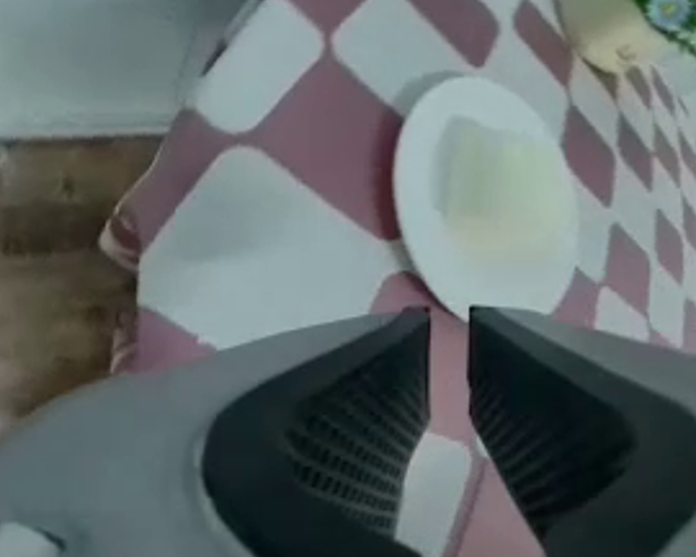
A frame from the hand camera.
Between point 372,179 and point 346,47, what's the distance? Give it in mm.
Answer: 71 millimeters
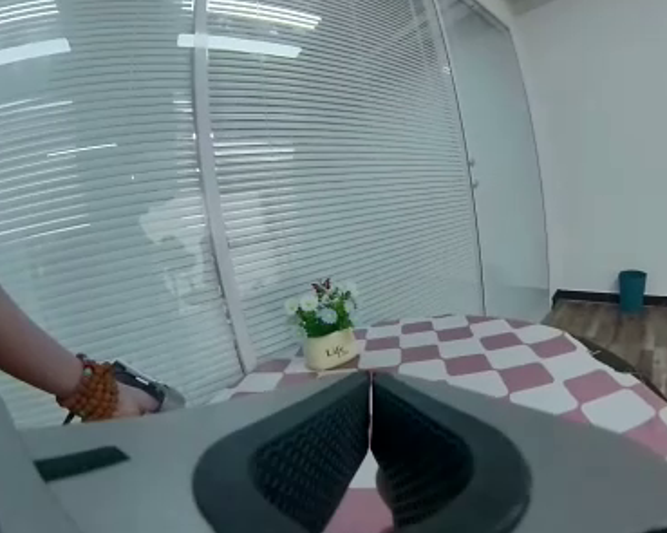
Between point 467,309 and point 588,107, what's the distance? Give it in mm.
Answer: 1842 millimeters
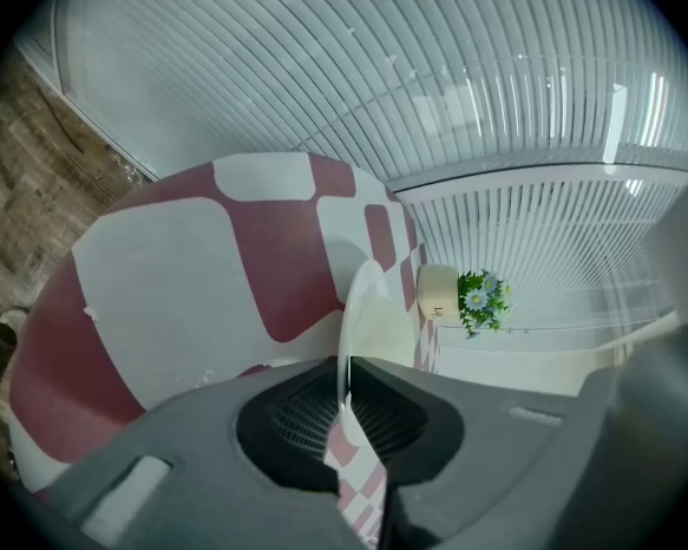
Between point 279,145 and point 345,139, what's the distance? Give it in mm.
Answer: 142 millimeters
